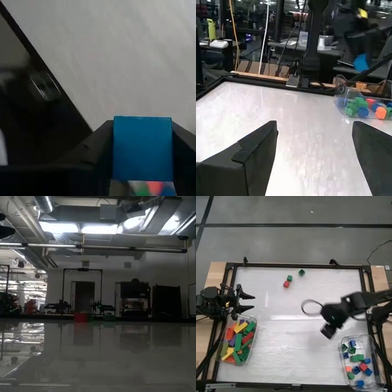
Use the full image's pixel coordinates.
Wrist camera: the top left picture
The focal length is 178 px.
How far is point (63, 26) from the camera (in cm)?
36.4
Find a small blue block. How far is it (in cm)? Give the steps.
Position in the image: (142, 147)
Edge pixels: (142, 180), (143, 116)
Span in the image = sqrt((143 - 142)^2 + (180 - 116)^2) = 64 px
Actual span: about 3.1 cm
Distance = focal length * actual span / span in the image = 178 * 3.1 / 64 = 8.6 cm
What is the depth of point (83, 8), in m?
0.331
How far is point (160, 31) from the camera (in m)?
0.283
